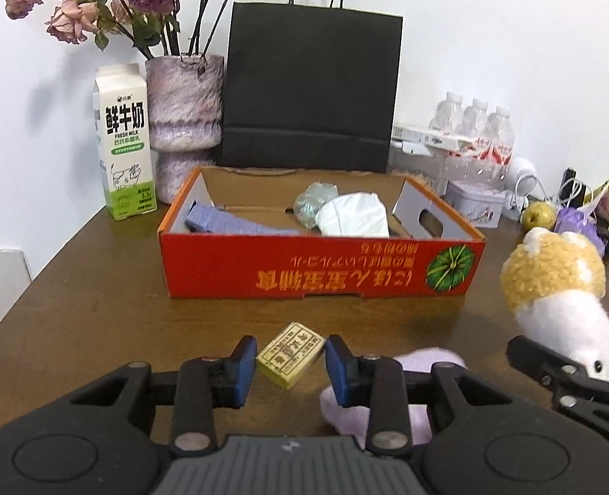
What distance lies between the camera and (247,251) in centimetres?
28.7

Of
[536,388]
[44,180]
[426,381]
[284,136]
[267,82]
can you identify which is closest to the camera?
[426,381]

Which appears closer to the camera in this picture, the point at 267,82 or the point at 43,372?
the point at 43,372

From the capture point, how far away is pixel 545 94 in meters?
0.561

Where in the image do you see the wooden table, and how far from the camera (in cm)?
[90, 320], 26.2 cm

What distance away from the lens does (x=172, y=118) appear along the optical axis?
431 millimetres

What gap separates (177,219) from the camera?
0.319 meters

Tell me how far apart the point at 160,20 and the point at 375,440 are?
494 millimetres

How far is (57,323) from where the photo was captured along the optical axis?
0.250 m

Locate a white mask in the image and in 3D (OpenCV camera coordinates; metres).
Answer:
(352, 216), at (0.054, -0.034, 0.372)

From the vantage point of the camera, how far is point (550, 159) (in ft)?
2.088

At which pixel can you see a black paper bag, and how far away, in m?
[309, 90], 0.452 m

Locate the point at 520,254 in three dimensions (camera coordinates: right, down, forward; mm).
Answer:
(131, 3, 174)

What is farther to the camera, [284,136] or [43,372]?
[284,136]

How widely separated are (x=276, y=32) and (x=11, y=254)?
812 millimetres

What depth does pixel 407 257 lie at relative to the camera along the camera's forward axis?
31.3 cm

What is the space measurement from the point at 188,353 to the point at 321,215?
0.692 feet

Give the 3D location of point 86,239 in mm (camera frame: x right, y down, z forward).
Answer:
(-302, -14, 397)

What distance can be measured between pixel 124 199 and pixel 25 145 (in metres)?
0.375

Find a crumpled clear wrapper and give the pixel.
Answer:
(314, 201)

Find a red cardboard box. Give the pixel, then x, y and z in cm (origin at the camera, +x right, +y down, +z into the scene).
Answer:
(320,266), at (1.5, 1.7, 30.5)

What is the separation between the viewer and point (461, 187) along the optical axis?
1.768 ft

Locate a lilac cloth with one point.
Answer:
(429, 360)
